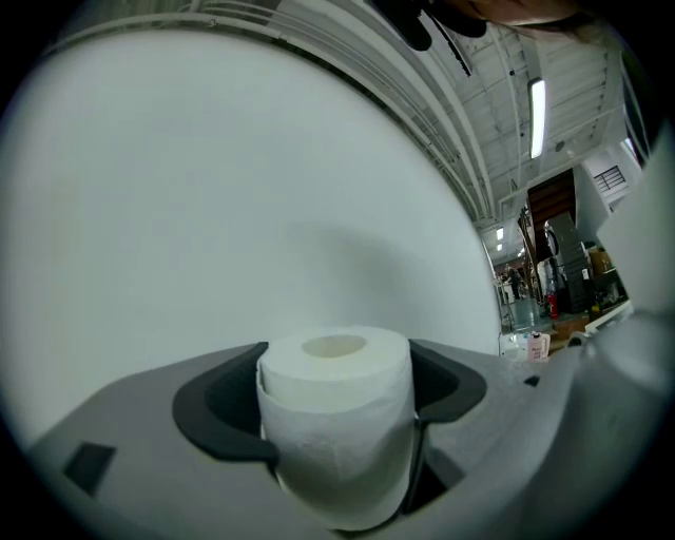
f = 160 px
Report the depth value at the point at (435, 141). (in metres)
About 1.116 metres.
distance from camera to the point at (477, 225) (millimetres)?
About 2441 millimetres.
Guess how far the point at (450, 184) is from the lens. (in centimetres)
About 160.6 centimetres.
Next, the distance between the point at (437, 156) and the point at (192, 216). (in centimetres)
About 190.4 centimetres.
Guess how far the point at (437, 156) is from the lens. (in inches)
About 47.9 inches.
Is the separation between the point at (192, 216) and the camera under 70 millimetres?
No.
